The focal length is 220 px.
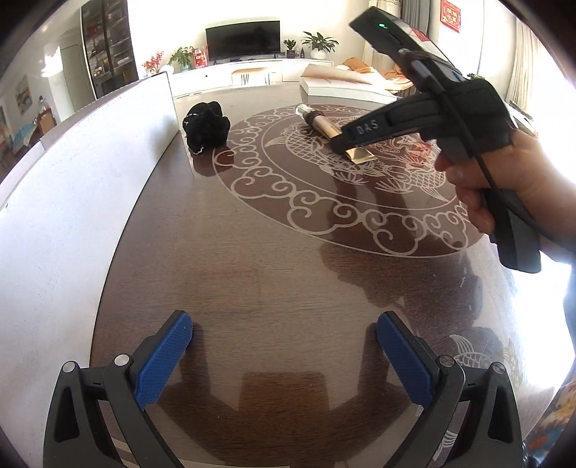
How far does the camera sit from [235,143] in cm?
23.2

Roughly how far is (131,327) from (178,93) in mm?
3025

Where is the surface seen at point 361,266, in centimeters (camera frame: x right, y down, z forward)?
(5.1, 1.0, 13.5)

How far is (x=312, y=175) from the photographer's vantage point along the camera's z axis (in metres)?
0.191

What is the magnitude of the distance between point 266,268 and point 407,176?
176mm

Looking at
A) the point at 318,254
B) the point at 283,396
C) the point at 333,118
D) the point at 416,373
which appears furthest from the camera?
the point at 333,118

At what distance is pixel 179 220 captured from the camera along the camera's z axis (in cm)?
16.1

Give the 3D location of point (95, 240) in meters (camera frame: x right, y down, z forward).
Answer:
(-0.134, -0.007, 0.117)

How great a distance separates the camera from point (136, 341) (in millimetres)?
105

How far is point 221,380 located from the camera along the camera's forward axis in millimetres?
96

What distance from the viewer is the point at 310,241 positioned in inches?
5.77

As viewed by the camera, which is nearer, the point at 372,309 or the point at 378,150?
the point at 372,309

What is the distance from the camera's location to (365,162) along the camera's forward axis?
0.208 m

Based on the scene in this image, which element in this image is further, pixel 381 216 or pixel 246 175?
pixel 246 175

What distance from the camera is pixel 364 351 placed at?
103 millimetres

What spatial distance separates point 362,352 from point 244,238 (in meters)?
0.103

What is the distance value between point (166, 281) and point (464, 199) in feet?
0.690
